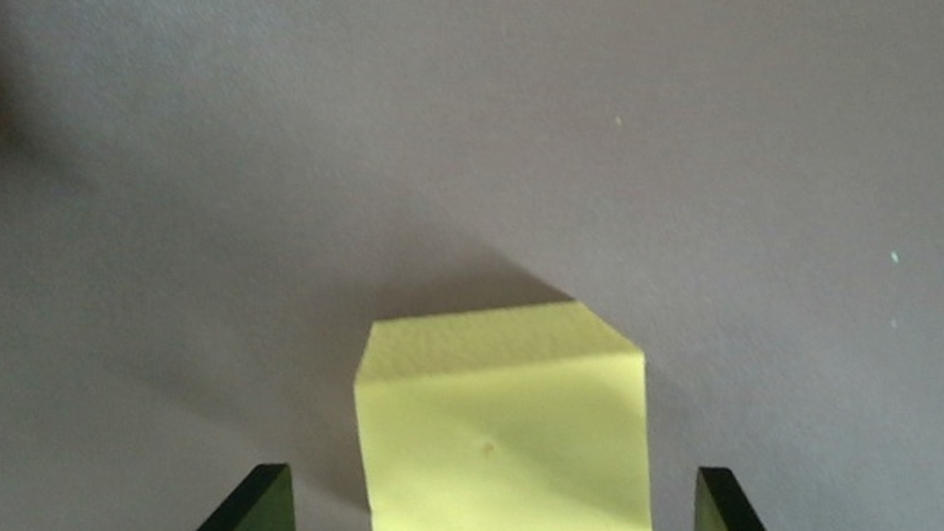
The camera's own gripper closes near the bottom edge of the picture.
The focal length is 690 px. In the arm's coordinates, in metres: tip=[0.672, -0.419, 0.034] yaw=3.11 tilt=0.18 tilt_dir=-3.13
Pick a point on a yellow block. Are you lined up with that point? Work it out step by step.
Yellow block: pixel (505, 450)
Where the gripper would land: (493, 506)
Error right in the image ~ 0.000 m
Error up in the image ~ 0.022 m
Image right, in the arm's axes = (cos(yaw), sin(yaw)) = (cos(3.11), sin(3.11)) = (-1.000, 0.032)
Image up, in the arm's axes = (-sin(yaw), cos(yaw)) = (-0.032, -1.000)
Move = error right * image right + error up * image up = 0.000 * (-1.000, 0.032) + 0.022 * (-0.032, -1.000) = (-0.001, -0.022) m
Target = tip + move = (0.672, -0.419) + (-0.001, -0.022) = (0.671, -0.441) m
Distance to move = sqrt((-0.001)**2 + (-0.022)**2) = 0.022 m
Lined up (within 0.02 m)? 0.022 >= 0.02, so no
